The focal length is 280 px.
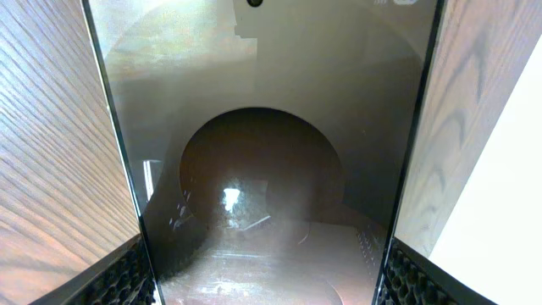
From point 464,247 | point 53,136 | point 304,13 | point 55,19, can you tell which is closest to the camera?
point 304,13

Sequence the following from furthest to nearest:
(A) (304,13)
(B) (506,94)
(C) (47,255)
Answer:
(B) (506,94)
(C) (47,255)
(A) (304,13)

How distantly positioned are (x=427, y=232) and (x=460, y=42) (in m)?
0.488

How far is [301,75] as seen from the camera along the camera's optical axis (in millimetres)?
67

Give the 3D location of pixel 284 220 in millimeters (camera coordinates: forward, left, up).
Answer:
(84, -3, -21)

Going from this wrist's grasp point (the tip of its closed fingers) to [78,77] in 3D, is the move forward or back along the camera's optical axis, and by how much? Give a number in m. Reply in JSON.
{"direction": "forward", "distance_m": 0.057}

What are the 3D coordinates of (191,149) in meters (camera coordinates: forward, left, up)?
(0.077, 0.023, 0.001)

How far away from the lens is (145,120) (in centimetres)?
7.5

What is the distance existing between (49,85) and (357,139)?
167 mm

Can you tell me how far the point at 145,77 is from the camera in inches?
2.76

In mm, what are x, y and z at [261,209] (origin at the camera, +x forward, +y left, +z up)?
(83, 4, -17)

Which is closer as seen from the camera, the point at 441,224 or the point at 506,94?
the point at 506,94

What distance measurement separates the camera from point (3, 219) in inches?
7.39

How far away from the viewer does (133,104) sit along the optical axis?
0.073 m

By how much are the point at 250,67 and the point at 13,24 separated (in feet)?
0.443

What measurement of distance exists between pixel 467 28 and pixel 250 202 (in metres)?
0.280

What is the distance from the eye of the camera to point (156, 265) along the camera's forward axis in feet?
0.285

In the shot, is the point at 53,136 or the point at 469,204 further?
the point at 469,204

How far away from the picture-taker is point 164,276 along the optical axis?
3.74 inches

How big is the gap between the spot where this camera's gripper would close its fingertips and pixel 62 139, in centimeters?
15.6

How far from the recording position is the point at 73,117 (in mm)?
164

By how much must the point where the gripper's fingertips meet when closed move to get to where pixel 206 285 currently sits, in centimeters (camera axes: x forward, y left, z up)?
(0.1, 2.3, -1.3)

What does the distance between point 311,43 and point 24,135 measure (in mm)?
183

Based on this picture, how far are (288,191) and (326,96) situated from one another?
1.15 inches

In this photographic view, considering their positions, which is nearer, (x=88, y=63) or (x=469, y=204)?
(x=88, y=63)

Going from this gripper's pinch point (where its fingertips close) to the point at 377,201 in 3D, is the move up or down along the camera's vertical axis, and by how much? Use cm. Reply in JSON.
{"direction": "up", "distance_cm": 2.0}

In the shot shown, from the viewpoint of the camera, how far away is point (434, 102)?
0.991 ft
